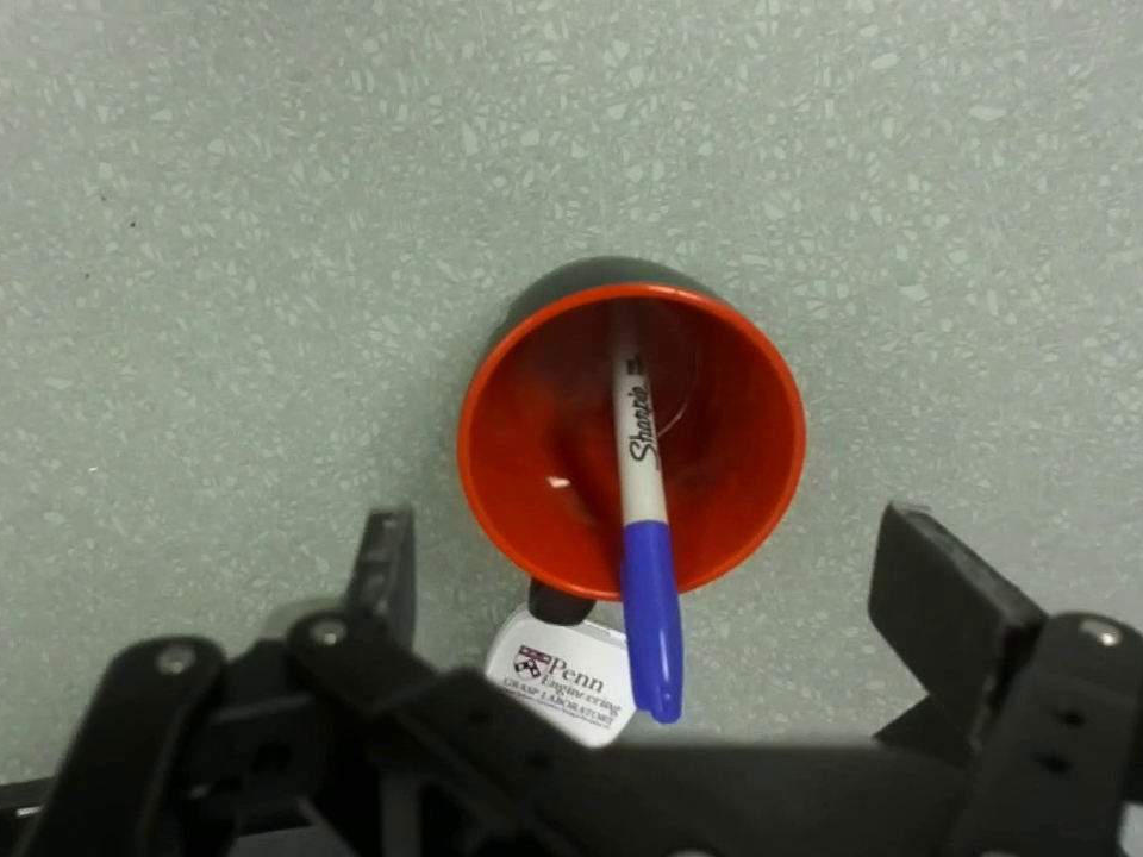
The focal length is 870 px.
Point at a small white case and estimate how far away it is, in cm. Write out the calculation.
Position in the image: (557, 679)
Edges: (505, 622), (635, 711)
Size in pixels = √((635 - 505)² + (711 - 622)²) = 158 px
Actual size ≈ 6.3 cm
Depth = focal length · actual size / size in pixels = 870 · 6.3 / 158 = 34.7 cm
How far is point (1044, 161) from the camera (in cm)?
27.0
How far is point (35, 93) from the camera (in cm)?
28.7
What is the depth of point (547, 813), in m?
0.077
